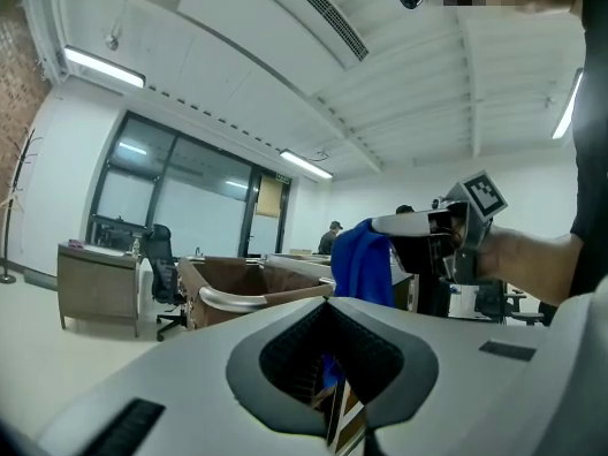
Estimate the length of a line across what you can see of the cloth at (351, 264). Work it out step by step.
Real size ≈ 7.0 cm
Endpoints: (331, 266), (389, 262)
Size in the image = √((389 - 331)² + (266 - 262)²) = 58 px
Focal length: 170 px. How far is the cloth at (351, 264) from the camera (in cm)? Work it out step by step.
Depth = focal length · real size / size in the image = 170 · 7.0 / 58 = 20.5 cm
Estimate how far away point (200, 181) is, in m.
2.66
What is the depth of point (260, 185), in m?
3.58
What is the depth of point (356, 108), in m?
2.31
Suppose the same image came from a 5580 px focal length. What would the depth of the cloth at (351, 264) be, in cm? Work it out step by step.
Depth = focal length · real size / size in the image = 5580 · 7.0 / 58 = 673.4 cm
